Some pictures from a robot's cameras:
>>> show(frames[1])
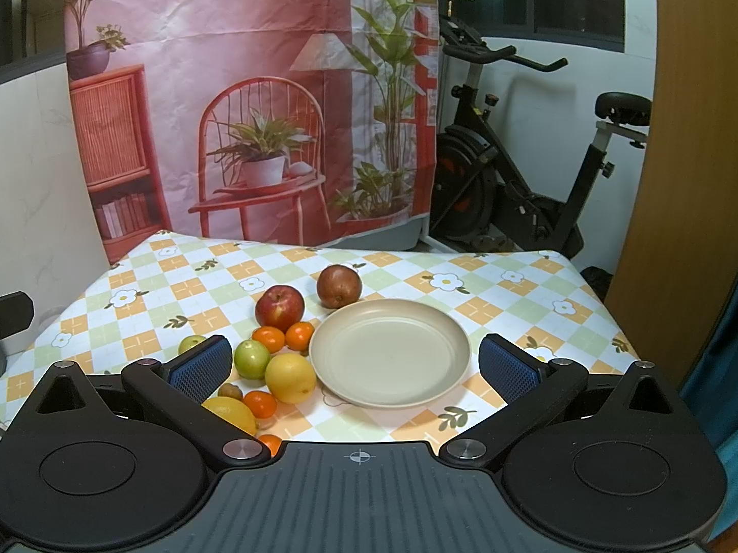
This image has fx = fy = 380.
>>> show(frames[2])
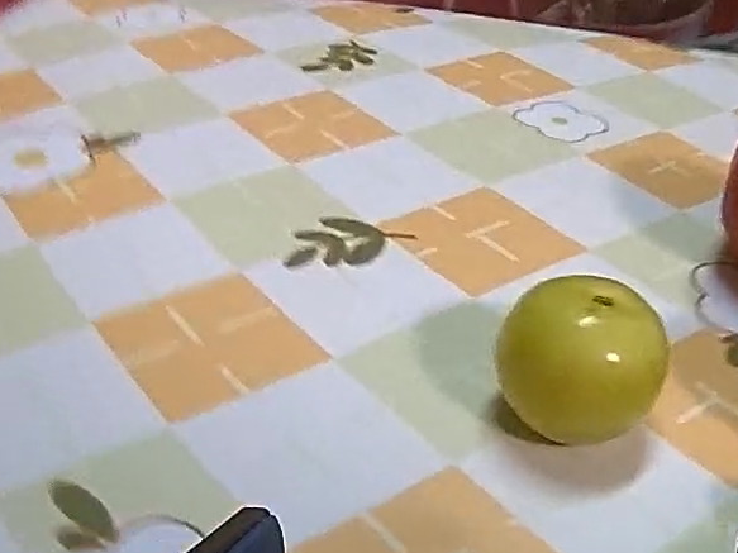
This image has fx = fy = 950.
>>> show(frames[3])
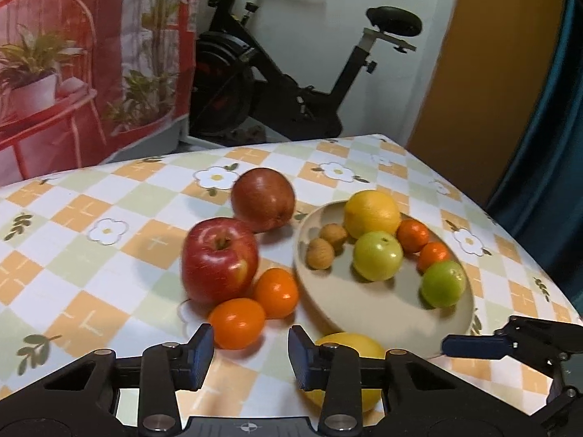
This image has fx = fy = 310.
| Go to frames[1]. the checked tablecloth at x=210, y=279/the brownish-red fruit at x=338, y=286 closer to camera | The brownish-red fruit. |
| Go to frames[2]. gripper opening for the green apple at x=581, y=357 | 47 mm. |
